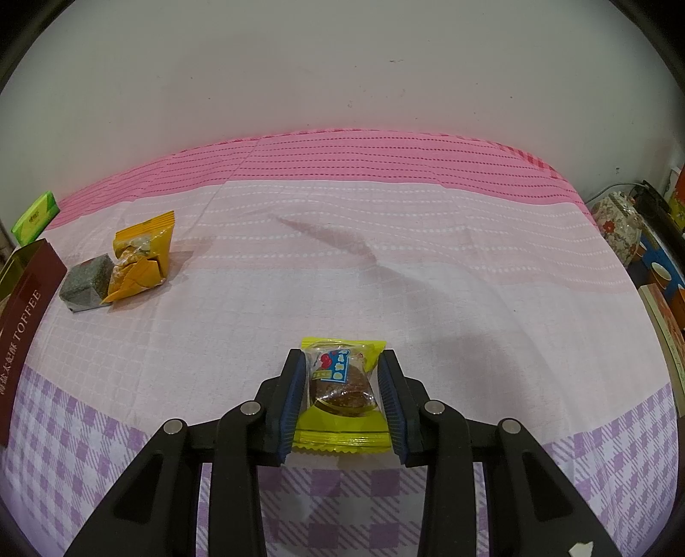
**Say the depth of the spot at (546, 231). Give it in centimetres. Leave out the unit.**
21.4

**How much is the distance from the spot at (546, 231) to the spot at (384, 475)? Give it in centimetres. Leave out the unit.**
27.2

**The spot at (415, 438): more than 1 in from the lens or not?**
yes

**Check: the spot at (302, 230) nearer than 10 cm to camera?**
no

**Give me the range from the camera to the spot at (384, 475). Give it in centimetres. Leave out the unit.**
9.8

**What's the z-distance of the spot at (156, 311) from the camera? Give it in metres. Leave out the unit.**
0.147

